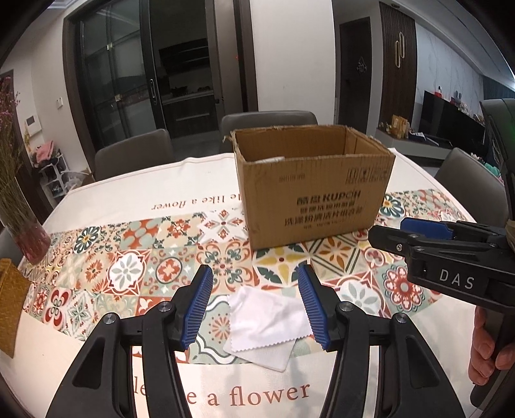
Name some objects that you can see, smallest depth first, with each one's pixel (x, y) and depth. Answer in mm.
1. white cloth: [276, 357]; 184 mm
2. white cloth: [258, 318]; 217 mm
3. cardboard box: [299, 184]; 235 mm
4. gray chair: [154, 148]; 619 mm
5. gray chair: [229, 122]; 639 mm

